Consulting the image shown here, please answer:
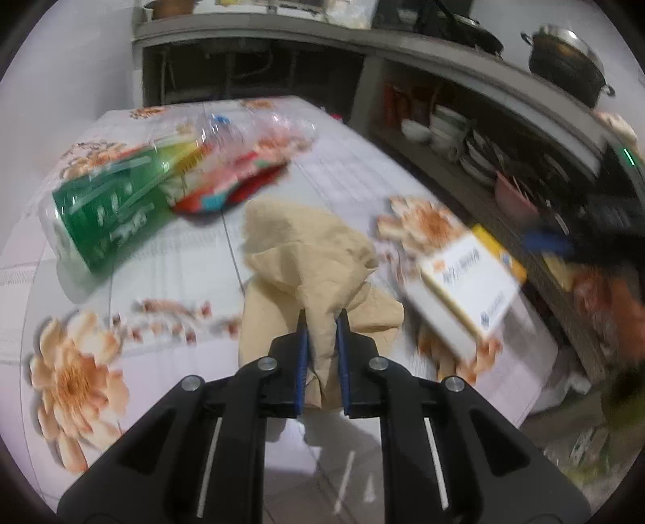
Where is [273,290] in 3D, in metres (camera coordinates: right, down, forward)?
(-0.027, 0.018, 0.131)

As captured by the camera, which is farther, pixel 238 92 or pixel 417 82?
pixel 238 92

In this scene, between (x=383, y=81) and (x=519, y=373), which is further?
(x=383, y=81)

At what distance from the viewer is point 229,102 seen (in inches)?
19.03

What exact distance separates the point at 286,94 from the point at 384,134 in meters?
0.674

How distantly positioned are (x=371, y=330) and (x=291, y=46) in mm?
1327

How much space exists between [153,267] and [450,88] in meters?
1.393

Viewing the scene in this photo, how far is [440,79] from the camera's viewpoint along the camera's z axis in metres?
0.878

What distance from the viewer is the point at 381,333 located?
124 millimetres

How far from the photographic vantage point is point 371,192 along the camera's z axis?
0.276 metres

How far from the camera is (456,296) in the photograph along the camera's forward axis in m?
0.147

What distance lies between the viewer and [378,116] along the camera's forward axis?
3.129 ft

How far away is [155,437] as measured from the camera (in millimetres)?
39

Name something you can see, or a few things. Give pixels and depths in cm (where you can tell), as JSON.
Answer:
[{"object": "tan crumpled paper", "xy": [311, 258], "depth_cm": 11.8}, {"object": "box", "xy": [468, 282], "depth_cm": 15.7}, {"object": "green-labelled plastic bottle", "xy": [105, 210]}]

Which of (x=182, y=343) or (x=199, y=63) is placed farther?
(x=199, y=63)

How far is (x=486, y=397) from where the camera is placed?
0.128 metres

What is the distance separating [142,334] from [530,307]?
34.7 centimetres

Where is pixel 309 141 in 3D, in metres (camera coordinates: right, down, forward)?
(-0.022, -0.178, 0.353)
